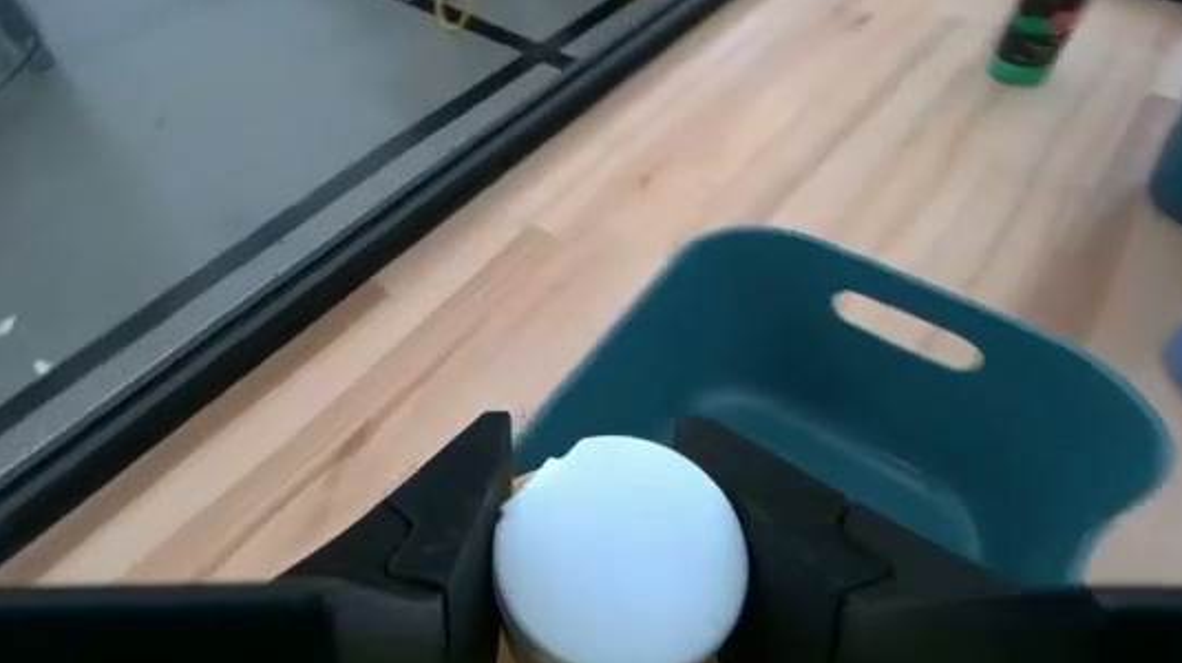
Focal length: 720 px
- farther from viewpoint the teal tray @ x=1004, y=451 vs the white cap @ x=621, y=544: The teal tray.
